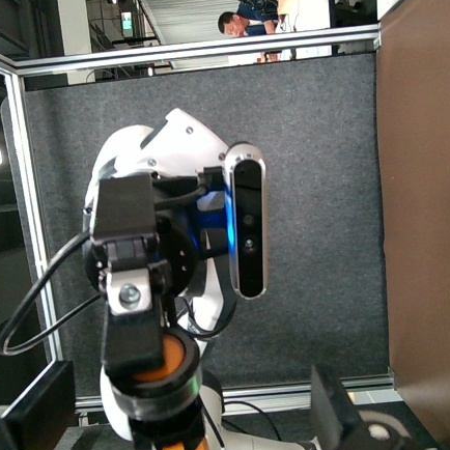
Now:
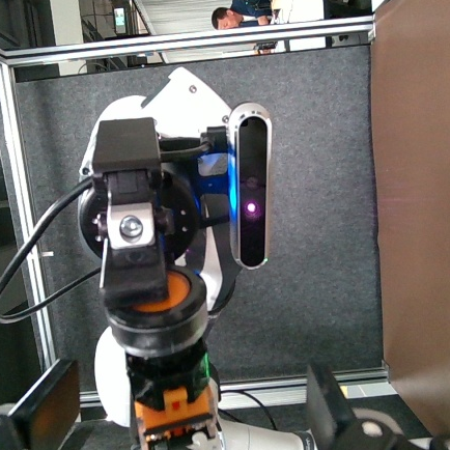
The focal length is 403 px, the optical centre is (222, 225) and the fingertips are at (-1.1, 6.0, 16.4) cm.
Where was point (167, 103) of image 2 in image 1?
[165, 143]
